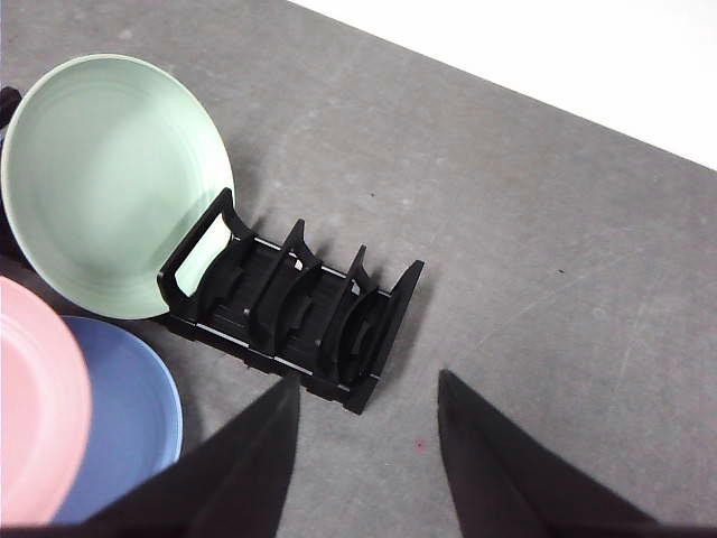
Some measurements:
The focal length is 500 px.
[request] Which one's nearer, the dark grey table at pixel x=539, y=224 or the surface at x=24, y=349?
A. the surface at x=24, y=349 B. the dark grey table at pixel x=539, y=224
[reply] A.
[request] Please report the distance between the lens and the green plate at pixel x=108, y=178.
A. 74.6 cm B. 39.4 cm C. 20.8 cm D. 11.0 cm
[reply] B.
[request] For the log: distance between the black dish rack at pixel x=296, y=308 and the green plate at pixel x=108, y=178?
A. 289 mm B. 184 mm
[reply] B.
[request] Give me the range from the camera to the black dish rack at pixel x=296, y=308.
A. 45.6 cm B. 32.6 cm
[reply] A.
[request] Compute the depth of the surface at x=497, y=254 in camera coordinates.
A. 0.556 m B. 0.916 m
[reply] A.
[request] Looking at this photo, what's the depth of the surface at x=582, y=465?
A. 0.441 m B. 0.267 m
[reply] A.
